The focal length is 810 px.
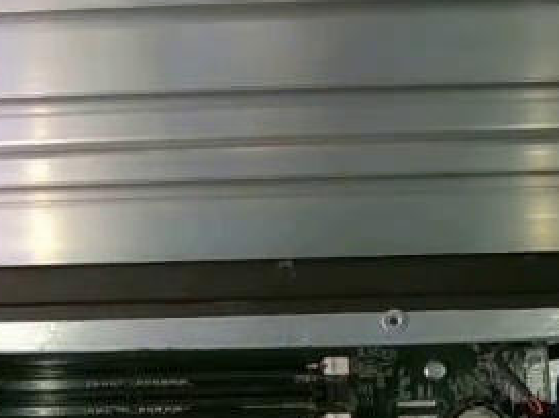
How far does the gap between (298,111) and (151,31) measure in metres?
0.07

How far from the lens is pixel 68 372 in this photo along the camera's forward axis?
1.013ft

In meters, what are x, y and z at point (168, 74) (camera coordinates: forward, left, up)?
(0.358, 0.049, 0.059)

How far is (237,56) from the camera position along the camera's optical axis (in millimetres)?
361

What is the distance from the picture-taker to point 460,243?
34.9cm

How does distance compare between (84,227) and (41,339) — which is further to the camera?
(84,227)

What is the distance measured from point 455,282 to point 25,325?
0.09m

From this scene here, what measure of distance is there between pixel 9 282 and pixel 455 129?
23.9 centimetres

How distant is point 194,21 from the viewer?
0.36m

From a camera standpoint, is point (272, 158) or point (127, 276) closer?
point (127, 276)

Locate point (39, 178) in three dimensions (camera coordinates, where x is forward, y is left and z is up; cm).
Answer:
(34.9, 10.5, 1.3)

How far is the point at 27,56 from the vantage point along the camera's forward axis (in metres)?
0.36

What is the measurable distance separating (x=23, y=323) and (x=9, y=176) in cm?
19.8

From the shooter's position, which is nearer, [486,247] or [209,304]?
[209,304]

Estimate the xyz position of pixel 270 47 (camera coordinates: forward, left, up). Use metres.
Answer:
(0.362, 0.005, 0.070)

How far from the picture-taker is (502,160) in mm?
357

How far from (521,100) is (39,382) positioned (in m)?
0.23

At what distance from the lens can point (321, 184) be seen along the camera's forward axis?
0.35 m

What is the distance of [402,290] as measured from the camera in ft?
0.56

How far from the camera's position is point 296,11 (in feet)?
1.20

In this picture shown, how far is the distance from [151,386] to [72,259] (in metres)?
0.07
